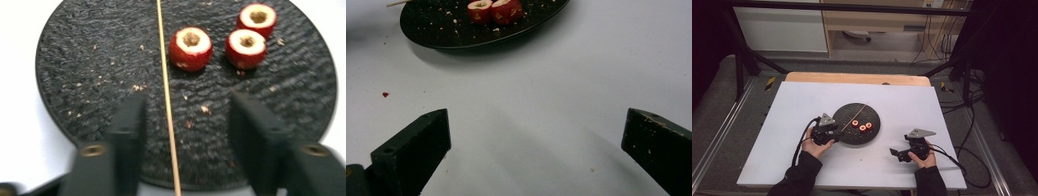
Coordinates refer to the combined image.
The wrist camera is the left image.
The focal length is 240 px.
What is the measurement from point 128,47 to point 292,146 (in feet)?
0.450

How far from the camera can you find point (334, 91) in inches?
6.25

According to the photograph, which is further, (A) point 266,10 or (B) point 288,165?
(A) point 266,10

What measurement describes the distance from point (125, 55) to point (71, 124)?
67 millimetres

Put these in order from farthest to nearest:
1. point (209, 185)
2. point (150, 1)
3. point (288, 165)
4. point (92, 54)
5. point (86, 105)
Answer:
point (150, 1)
point (92, 54)
point (86, 105)
point (209, 185)
point (288, 165)

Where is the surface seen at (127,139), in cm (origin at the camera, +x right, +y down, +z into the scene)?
(-1.4, 1.3, 7.4)

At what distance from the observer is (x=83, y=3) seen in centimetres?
18.6

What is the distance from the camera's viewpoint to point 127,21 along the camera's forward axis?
0.191 meters

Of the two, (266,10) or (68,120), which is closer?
(68,120)

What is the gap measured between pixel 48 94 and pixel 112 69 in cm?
4.5

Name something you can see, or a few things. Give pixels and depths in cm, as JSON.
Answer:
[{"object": "stick", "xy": [166, 102], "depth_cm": 15.6}]

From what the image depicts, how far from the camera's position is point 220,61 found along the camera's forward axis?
0.596 feet

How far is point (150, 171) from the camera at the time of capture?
0.120 m

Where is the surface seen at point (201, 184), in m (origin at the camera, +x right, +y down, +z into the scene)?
(0.014, 0.043, 0.118)

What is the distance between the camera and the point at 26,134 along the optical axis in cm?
14.6

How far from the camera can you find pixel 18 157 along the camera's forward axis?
0.453 feet

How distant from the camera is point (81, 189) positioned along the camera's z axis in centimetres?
5.4

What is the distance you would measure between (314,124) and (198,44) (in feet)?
0.289
